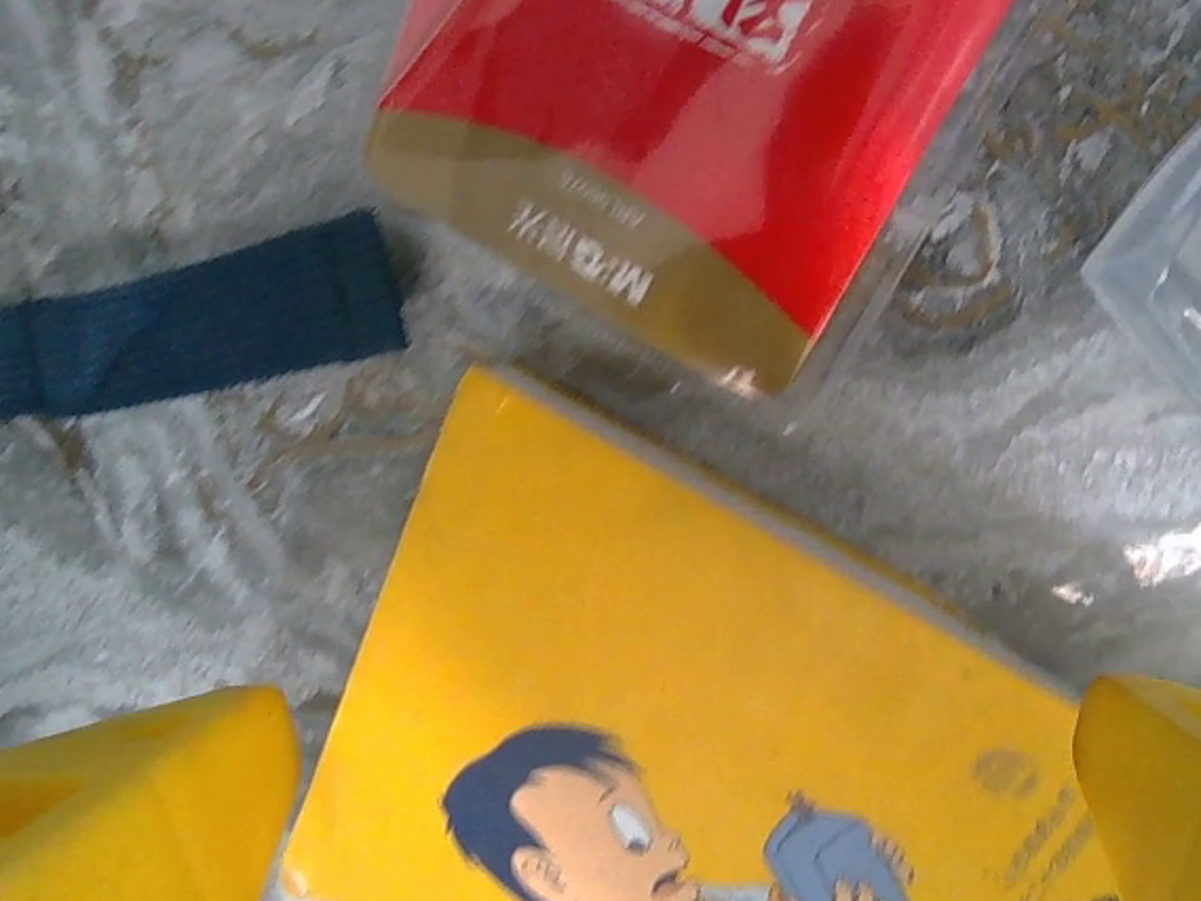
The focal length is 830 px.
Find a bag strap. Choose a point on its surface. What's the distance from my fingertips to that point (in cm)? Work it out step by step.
Where the fingertips would meet: at (687, 722), depth: about 9.3 cm
Bag strap: at (193, 326), depth: about 14.7 cm
Forward = object depth - fingertip depth = 14.7 - 9.3 = 5.4 cm
Right of the fingertips: about -8.8 cm
Down from the fingertips: about -5.1 cm
Total distance = sqrt(forward^2 + right^2 + down^2) = sqrt(5.4^2 + (-8.8)^2 + (-5.1)^2) = 11.5 cm
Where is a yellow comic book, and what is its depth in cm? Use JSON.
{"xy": [697, 705], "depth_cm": 14.0}
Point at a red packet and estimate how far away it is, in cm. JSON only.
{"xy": [718, 93], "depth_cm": 11.7}
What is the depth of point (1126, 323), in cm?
12.0
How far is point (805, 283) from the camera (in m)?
0.12
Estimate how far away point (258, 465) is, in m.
0.17
